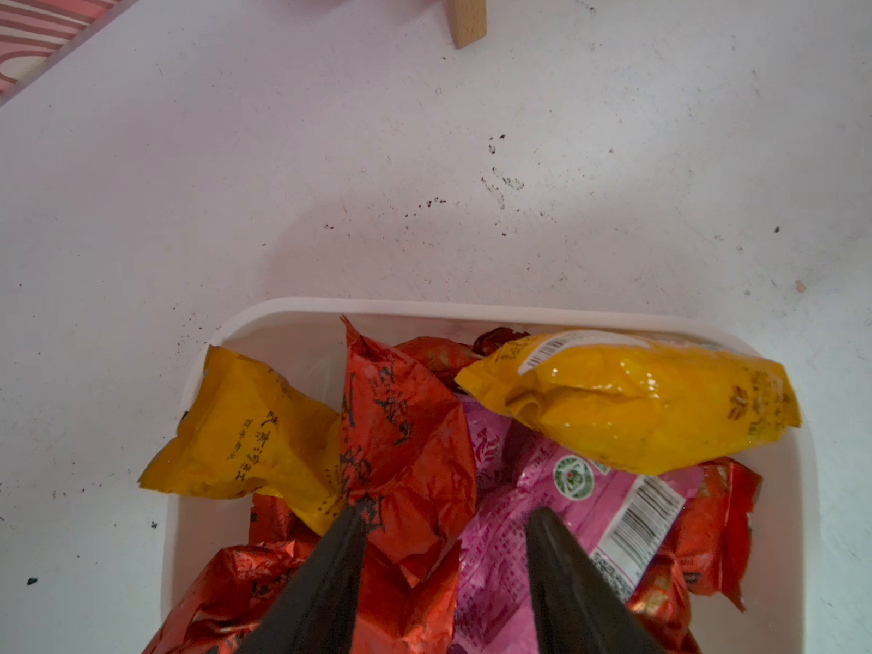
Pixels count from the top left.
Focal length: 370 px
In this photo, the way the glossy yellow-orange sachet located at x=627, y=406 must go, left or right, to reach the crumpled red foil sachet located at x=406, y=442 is left.
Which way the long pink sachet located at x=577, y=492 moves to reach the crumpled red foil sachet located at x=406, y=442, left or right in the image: left.
